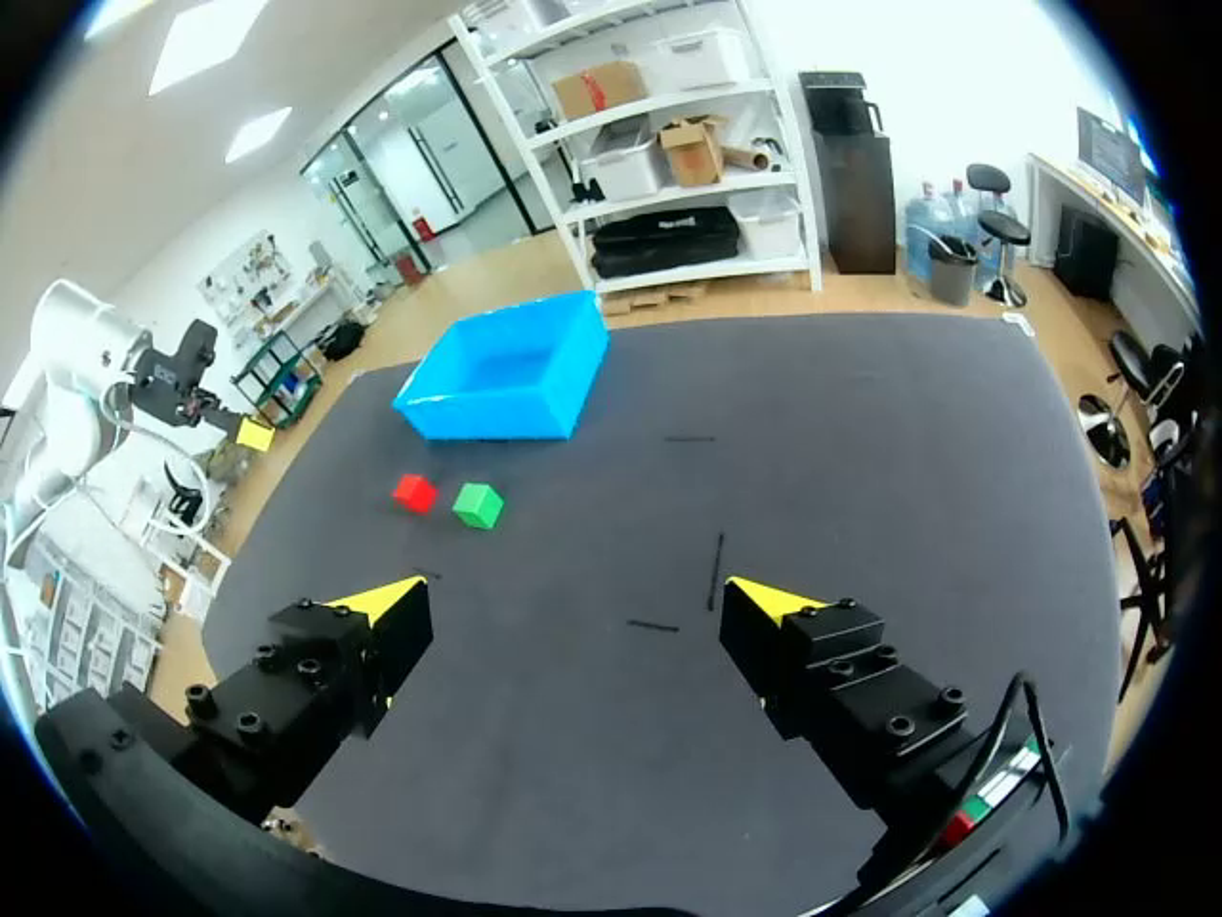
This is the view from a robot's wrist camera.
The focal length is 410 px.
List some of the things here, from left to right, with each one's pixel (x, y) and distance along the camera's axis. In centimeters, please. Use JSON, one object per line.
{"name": "red cube", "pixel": [413, 491], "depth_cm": 40.2}
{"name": "green cube", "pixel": [478, 505], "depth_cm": 34.8}
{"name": "blue plastic bin", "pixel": [524, 371], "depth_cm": 51.3}
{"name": "white plastic box", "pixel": [627, 161], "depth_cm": 131.3}
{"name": "black case", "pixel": [667, 239], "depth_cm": 169.3}
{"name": "cardboard box", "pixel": [695, 157], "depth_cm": 122.0}
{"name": "white metal shelf", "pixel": [736, 180], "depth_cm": 126.1}
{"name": "white metal shelf", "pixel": [741, 264], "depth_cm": 159.5}
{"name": "white plastic box", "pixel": [768, 220], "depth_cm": 138.5}

